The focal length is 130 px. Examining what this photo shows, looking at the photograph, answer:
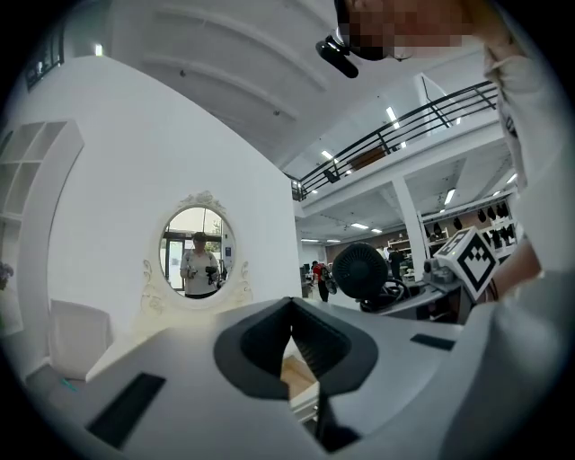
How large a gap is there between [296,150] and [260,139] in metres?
1.393

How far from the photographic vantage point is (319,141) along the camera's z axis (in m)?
4.361

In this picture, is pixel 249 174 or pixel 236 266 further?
pixel 249 174

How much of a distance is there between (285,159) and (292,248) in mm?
4798

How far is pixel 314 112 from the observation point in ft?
11.269

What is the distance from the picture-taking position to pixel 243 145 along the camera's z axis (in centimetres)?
113.7

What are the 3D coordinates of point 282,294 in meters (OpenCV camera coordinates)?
(-0.047, 0.518, 1.021)

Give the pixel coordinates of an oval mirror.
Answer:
(199,252)

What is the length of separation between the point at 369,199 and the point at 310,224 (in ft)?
6.700

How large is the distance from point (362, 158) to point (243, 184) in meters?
3.025

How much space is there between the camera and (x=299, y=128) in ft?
12.957

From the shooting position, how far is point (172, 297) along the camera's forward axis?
549 mm

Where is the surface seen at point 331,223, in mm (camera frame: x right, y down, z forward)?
(1508, -221, 4678)

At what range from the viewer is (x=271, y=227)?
3.649 feet

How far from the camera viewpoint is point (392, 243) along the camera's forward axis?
501.3cm

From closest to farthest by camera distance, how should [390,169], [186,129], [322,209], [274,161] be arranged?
[186,129] → [390,169] → [322,209] → [274,161]

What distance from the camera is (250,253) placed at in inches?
36.17

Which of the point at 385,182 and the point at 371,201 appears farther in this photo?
the point at 371,201
